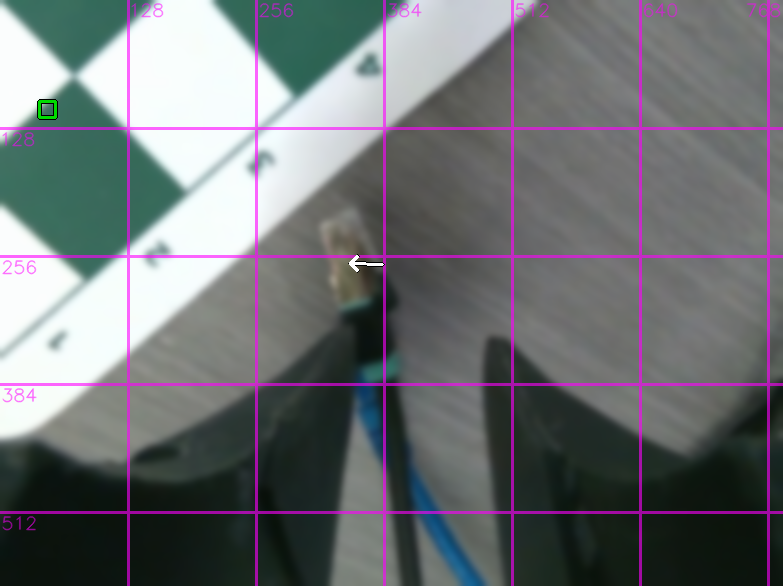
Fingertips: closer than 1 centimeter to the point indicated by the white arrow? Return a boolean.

false

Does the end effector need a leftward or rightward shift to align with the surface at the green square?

left

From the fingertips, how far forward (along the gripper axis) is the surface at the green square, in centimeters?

4.0 centimeters

